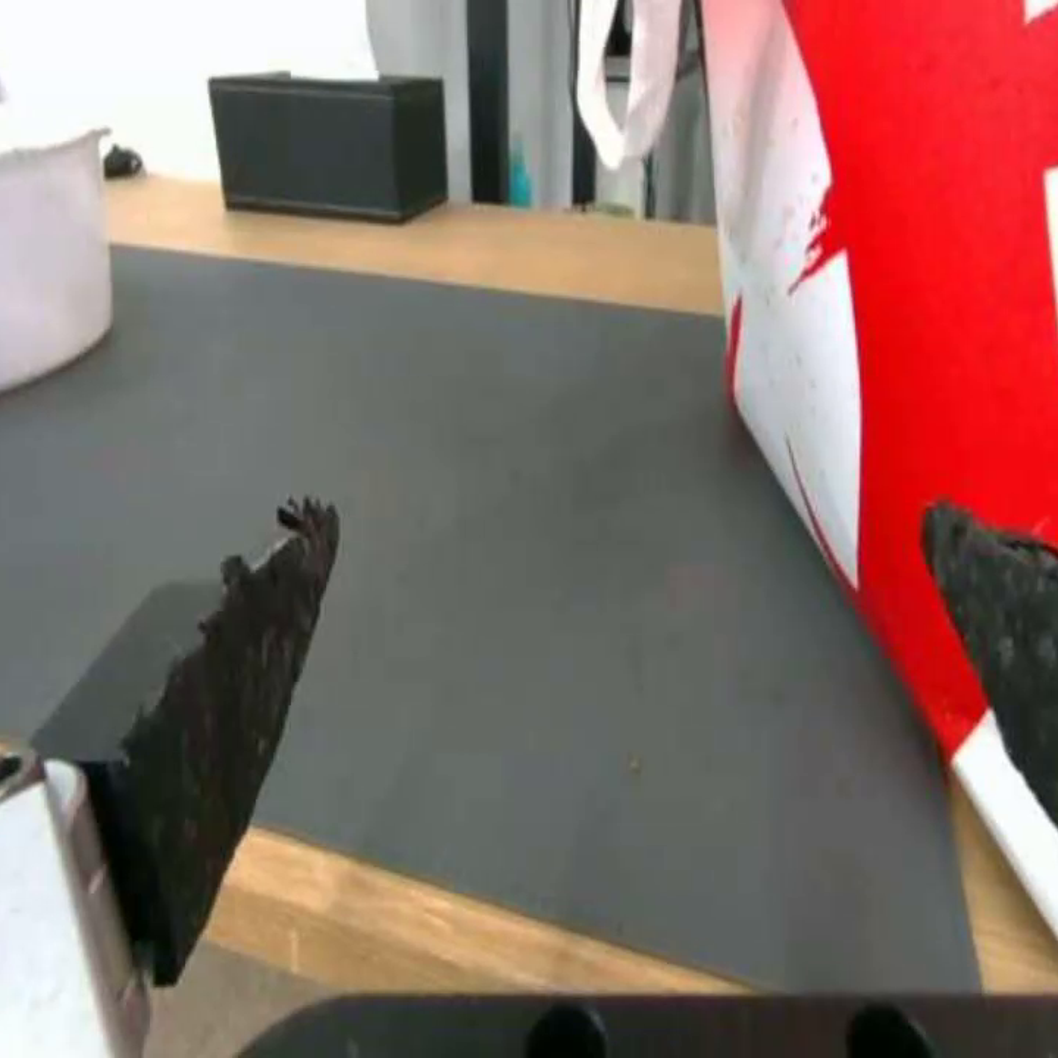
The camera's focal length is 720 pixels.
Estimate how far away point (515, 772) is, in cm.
22.0
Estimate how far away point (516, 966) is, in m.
0.178
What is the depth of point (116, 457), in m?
0.352
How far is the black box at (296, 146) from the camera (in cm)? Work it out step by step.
Physical size ≈ 22.9 cm
Edges: (217, 144), (445, 150)
Size in the image = √((445 − 217)² + (150 − 144)²) = 228 px
Depth = focal length × physical size / size in the image = 720 × 22.9 / 228 = 72.3 cm
